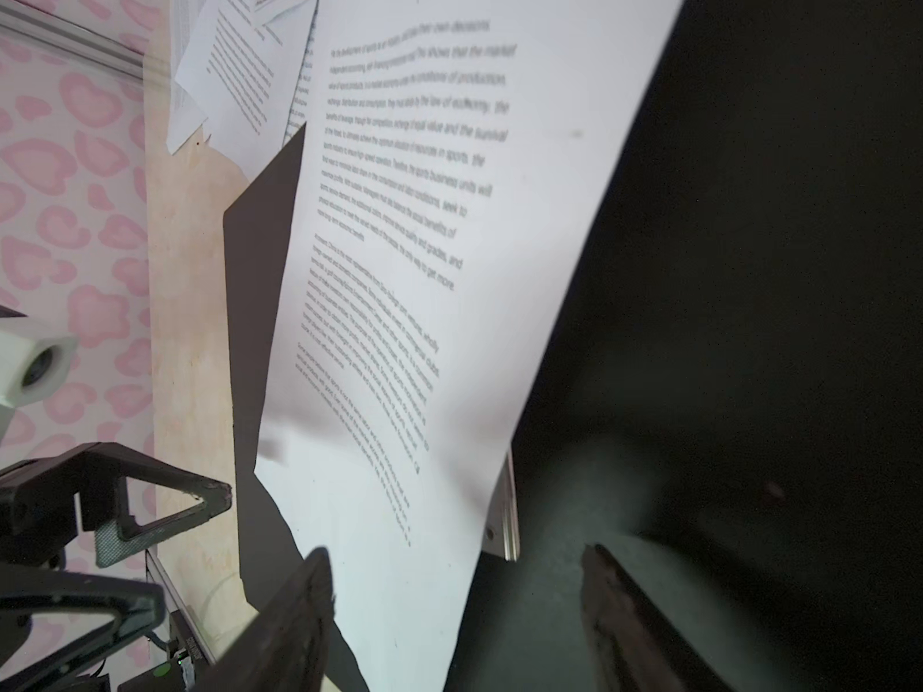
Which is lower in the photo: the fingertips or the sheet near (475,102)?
the fingertips
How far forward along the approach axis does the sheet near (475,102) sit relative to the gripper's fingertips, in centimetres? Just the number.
6.0
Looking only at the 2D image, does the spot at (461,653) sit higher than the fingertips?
no
